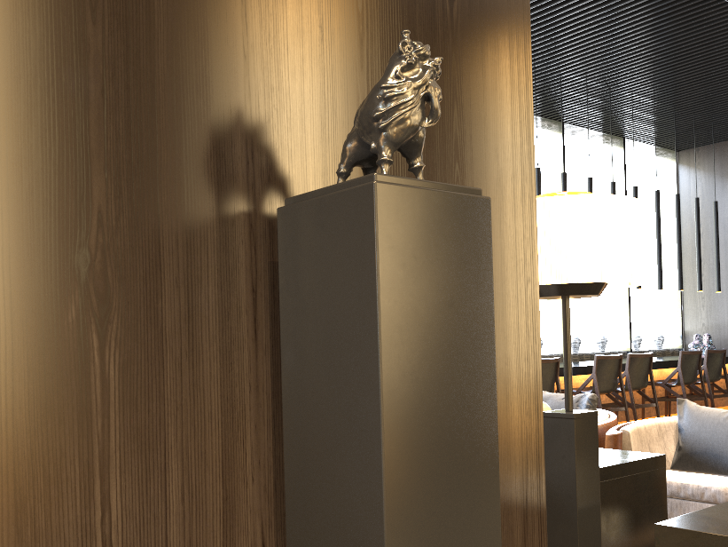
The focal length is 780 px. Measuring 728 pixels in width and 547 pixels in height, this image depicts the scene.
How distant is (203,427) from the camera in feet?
3.93

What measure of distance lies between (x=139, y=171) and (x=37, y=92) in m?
0.17

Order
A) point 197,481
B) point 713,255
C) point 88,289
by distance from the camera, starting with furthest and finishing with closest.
point 713,255 > point 197,481 > point 88,289

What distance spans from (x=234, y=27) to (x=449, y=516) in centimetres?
84

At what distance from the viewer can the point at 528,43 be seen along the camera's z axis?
1.81 meters

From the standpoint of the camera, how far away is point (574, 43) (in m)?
8.23

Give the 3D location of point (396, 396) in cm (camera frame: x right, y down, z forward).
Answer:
(5, 17, 107)

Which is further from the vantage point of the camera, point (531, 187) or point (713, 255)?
point (713, 255)

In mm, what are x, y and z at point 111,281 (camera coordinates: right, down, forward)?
(-366, 12, 1125)

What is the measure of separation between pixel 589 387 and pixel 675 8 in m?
3.68

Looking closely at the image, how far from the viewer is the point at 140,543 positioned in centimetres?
111

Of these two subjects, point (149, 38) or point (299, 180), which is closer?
point (149, 38)

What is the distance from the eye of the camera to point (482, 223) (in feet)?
4.00

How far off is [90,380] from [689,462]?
3.28 meters

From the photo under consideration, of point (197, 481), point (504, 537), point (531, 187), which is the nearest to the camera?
point (197, 481)

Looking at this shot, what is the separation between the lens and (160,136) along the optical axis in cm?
120

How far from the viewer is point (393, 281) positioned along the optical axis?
1088 mm

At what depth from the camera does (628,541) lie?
287cm

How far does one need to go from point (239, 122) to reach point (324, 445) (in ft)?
1.77

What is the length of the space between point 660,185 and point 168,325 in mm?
12599

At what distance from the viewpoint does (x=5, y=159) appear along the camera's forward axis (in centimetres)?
105

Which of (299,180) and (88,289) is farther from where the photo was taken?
(299,180)

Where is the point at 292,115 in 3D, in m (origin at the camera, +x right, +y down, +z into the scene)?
(-0.12, -0.27, 1.36)
